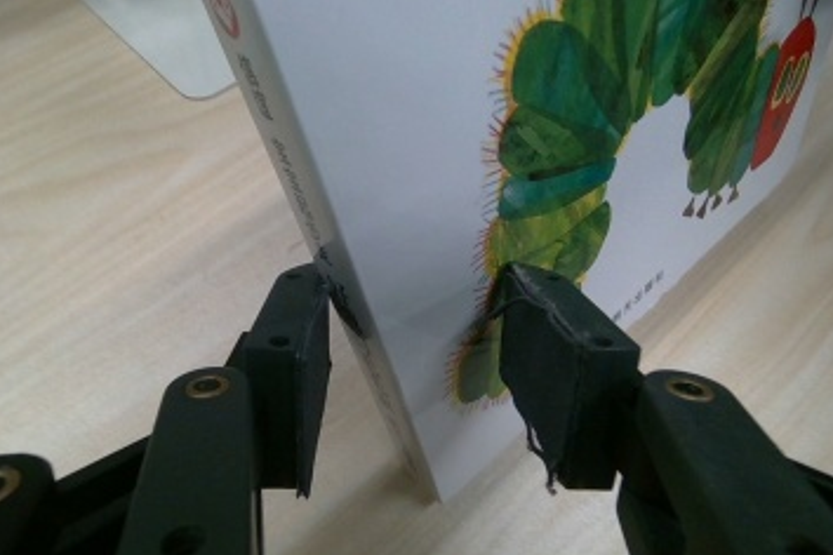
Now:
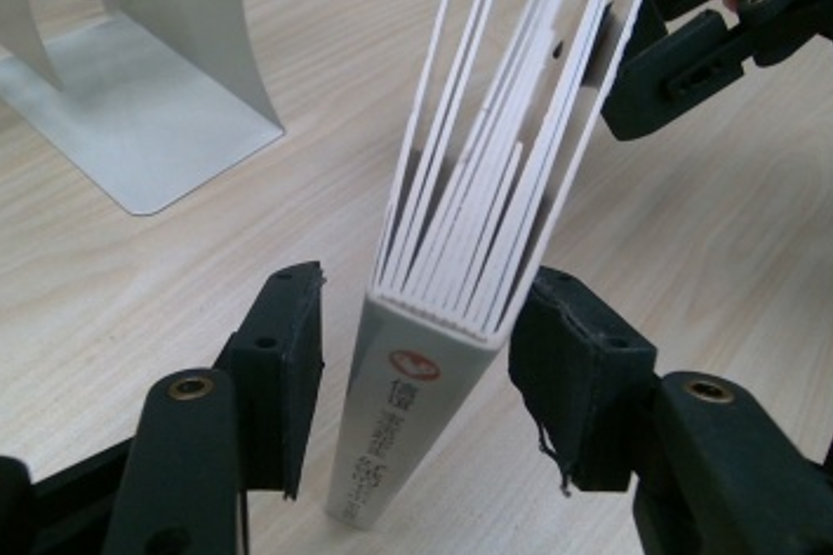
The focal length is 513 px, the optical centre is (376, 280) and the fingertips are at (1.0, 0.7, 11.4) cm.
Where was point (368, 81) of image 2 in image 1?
out of view
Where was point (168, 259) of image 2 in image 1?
[221, 144]
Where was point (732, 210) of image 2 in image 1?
out of view
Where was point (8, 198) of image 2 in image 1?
[63, 77]
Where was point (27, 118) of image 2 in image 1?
[84, 0]
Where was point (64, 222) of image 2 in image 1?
[118, 102]
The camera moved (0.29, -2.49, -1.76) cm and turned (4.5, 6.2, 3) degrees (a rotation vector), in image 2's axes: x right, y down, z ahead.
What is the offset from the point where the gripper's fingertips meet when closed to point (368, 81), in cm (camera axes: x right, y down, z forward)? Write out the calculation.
In image 1: out of view, so can't triangulate
Depth by eye: about 29.0 cm
Right of the camera = (x - centre x) * depth / focal length = (368 - 376) * 29.0 / 513 = -0.5 cm
Down from the camera = (y - centre y) * depth / focal length = (81 - 280) * 29.0 / 513 = -11.2 cm
From the fingertips = (right, down, depth) - fingertips = (-0.5, -11.2, 29.0) - (1.0, 0.7, 11.4) = (-1.5, -11.9, 17.6) cm
Between the fingers? no
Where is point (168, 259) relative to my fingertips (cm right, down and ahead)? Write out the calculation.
In image 1: (221, 144)
Lens distortion: small
Corrected for the turn = (221, 144) rotated by (-4.5, -6.2, -3) degrees = (155, 192)
Disparity in y = 192 - 259 = -67 px
Pixels from centre = 192 - 280 = -88 px
Depth = (focal length * move down - pixels from centre * move ahead) / disparity = (513 * (-2.49) - (-88) * (-1.76)) / (-67) = (-1277.37 - 154.88) / (-67) = -1432.25 / (-67) = 21.4 cm
Right of the camera = (x - centre x) * depth / focal length = (168 - 376) * 21.4 / 513 = -8.7 cm
Down from the camera = (y - centre y) * depth / focal length = (259 - 280) * 21.4 / 513 = -0.9 cm
From the fingertips = (right, down, depth) - fingertips = (-8.7, -0.9, 21.4) - (1.0, 0.7, 11.4) = (-9.7, -1.6, 10.0) cm
Between the fingers? no
